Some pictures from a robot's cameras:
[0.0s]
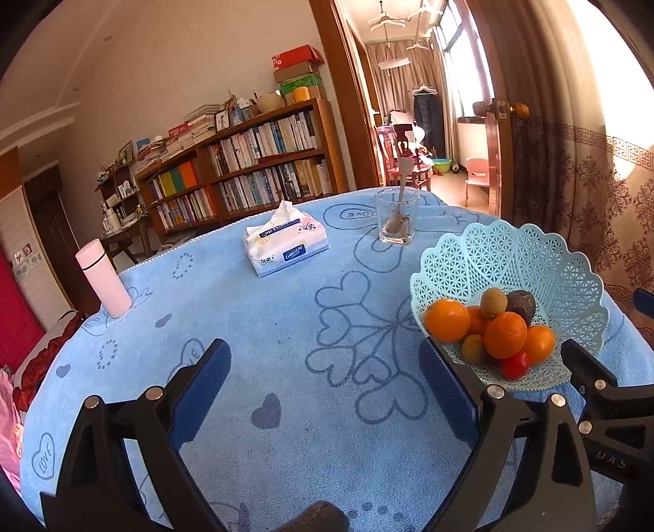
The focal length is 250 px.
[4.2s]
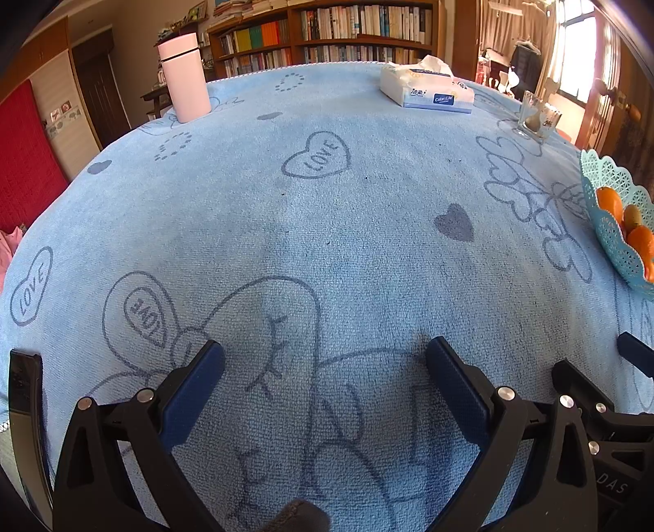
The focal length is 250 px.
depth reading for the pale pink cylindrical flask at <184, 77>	26.0 centimeters
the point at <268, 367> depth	10.5 centimeters
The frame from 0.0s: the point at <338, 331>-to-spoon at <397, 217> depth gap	10.1 centimeters
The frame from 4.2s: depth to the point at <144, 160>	22.1 centimeters
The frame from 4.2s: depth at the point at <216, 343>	10.2 centimeters
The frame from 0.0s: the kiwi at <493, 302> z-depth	17.4 centimeters
